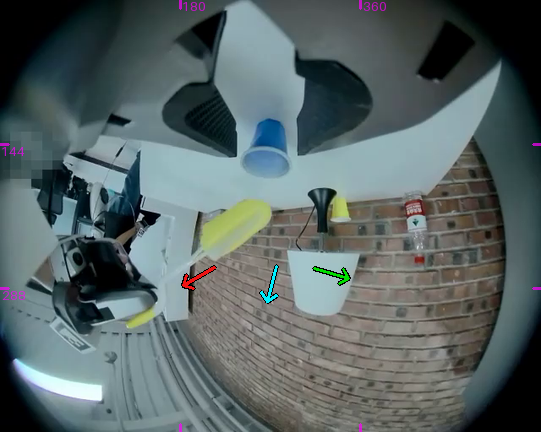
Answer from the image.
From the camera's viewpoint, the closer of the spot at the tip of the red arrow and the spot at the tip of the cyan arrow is the spot at the tip of the cyan arrow.
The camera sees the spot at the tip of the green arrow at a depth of 27.6 centimeters.
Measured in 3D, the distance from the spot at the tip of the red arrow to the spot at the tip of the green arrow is 154.0 centimeters.
